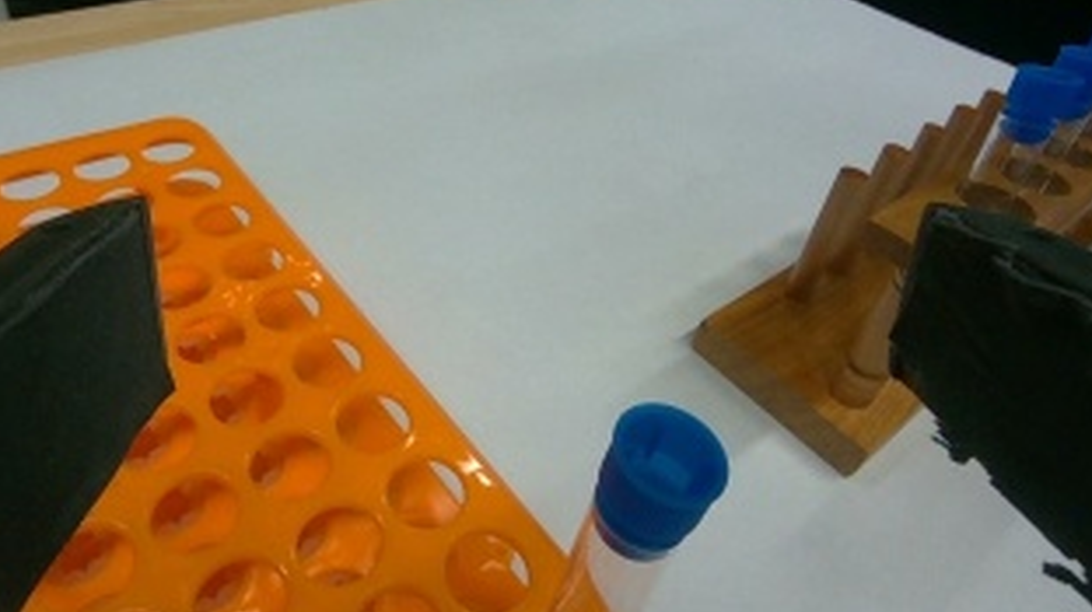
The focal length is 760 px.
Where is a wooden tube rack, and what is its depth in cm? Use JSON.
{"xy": [792, 340], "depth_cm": 27.5}
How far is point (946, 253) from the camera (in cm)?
7.9
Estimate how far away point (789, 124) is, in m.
0.436
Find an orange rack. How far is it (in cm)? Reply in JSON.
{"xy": [309, 501], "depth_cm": 16.7}
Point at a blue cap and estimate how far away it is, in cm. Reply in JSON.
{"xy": [663, 470], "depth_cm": 10.5}
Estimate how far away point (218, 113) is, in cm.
37.5
